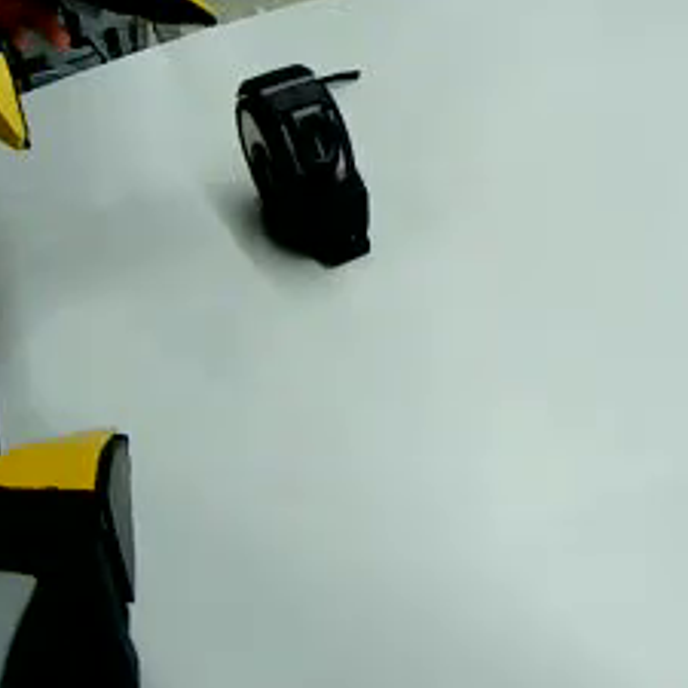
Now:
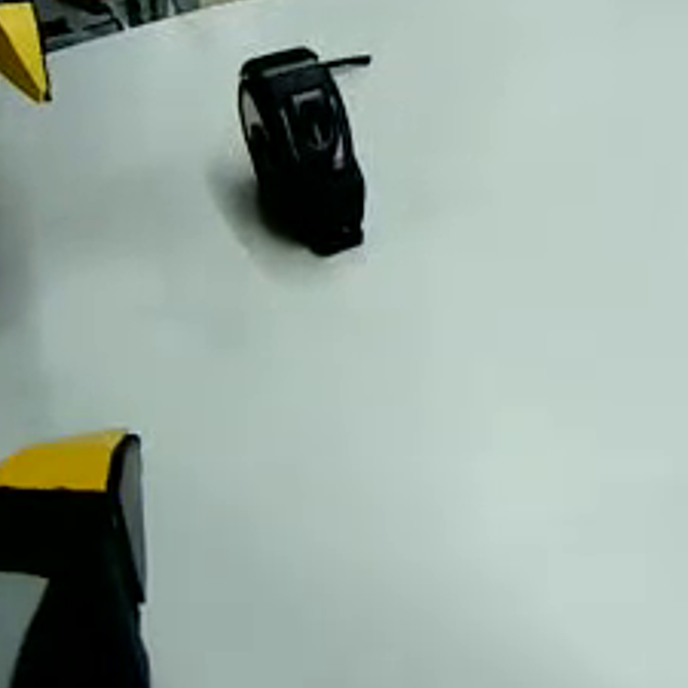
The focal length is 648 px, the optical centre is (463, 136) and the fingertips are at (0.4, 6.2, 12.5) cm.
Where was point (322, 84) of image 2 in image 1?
[320, 98]
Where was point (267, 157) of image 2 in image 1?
[270, 173]
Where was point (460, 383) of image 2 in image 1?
[473, 379]
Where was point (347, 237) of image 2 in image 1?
[354, 247]
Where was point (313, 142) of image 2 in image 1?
[315, 155]
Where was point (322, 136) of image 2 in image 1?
[324, 149]
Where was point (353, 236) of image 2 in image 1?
[359, 246]
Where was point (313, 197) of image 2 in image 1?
[318, 209]
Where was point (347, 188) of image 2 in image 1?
[350, 198]
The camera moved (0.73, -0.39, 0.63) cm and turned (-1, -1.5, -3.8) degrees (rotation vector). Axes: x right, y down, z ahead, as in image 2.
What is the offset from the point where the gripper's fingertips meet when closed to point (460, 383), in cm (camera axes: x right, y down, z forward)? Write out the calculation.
Same point in image 1: (473, 379)
Lens distortion: small
Corrected for the turn = (473, 379) rotated by (1, 1.5, 3.8) degrees = (474, 367)
Disparity in y = 367 - 383 = -16 px
Pixels from centre = 367 - 136 = 231 px
Depth = (focal length * move down - pixels from centre * move ahead) / disparity = (648 * (-0.39) - 231 * 0.63) / (-16) = (-252.72 - 145.53) / (-16) = -398.25 / (-16) = 24.9 cm
Right of the camera ~ -0.1 cm
Down from the camera ~ 10.0 cm
From the fingertips = (right, down, depth) - fingertips = (-0.1, 10.0, 24.9) - (0.4, 6.2, 12.5) = (-0.5, 3.8, 12.4) cm
Is that point where the fingertips would close? no
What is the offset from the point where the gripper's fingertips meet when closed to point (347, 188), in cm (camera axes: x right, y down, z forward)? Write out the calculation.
Same point in image 1: (350, 198)
Lens distortion: small
Corrected for the turn = (350, 198) rotated by (1, 1.5, 3.8) degrees = (364, 179)
Disparity in x = 364 - 347 = 17 px
Pixels from centre = 364 - 463 = -99 px
Depth = (focal length * move right - pixels from centre * move ahead) / disparity = (648 * 0.73 - (-99) * 0.63) / 17 = (473.04 - (-62.37)) / 17 = 535.41 / 17 = 31.5 cm
Right of the camera = (x - centre x) * depth / focal length = (347 - 463) * 31.5 / 648 = -5.6 cm
Down from the camera = (y - centre y) * depth / focal length = (188 - 136) * 31.5 / 648 = 2.5 cm
From the fingertips = (right, down, depth) - fingertips = (-5.6, 2.5, 31.5) - (0.4, 6.2, 12.5) = (-6.0, -3.7, 19.0) cm
Is that point where the fingertips would close? no
